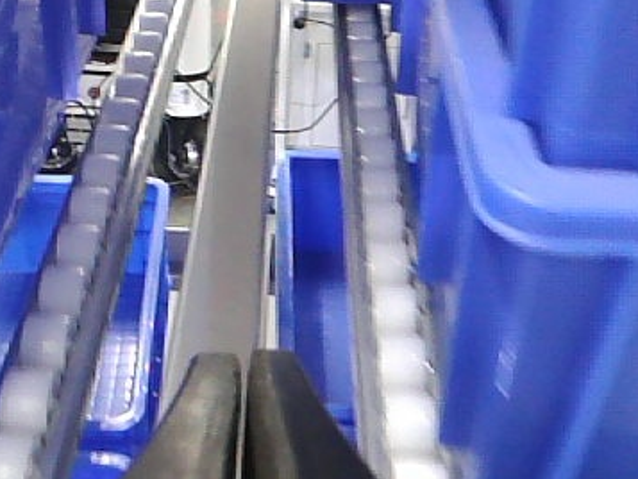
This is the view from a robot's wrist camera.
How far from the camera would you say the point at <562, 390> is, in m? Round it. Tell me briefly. The point at <562, 390> appears at a camera distance of 0.30 m.
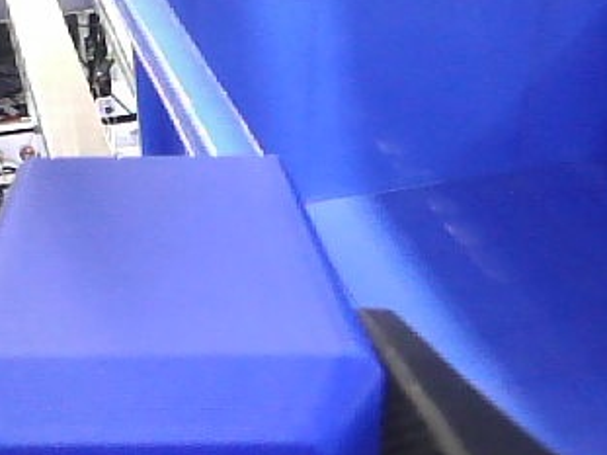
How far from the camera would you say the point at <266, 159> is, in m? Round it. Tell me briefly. The point at <266, 159> appears at a camera distance of 0.13 m.
